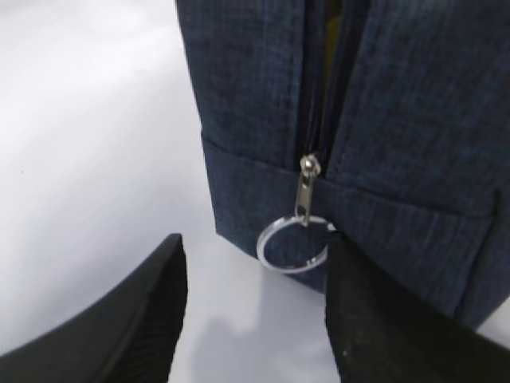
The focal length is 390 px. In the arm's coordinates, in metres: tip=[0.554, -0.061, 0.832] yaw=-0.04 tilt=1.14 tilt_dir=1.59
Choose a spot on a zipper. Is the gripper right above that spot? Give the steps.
Zipper: pixel (319, 88)
Where the gripper would land: (272, 339)
Gap right in the picture ≈ 0.023 m
Gap up in the picture ≈ 0.028 m
Picture right, in the arm's axes = (cos(yaw), sin(yaw)) = (cos(-0.04), sin(-0.04)) = (0.999, -0.040)
Picture up, in the arm's axes = (-sin(yaw), cos(yaw)) = (0.040, 0.999)
Move = gap right × picture right + gap up × picture up = 0.023 × (0.999, -0.040) + 0.028 × (0.040, 0.999) = (0.024, 0.027) m
Target = tip + move = (0.554, -0.061) + (0.024, 0.027) = (0.578, -0.034) m
Length of the move = √(0.024² + 0.027²) = 0.036 m
Lined up (within 0.02 m)? 0.036 ≥ 0.02, so no
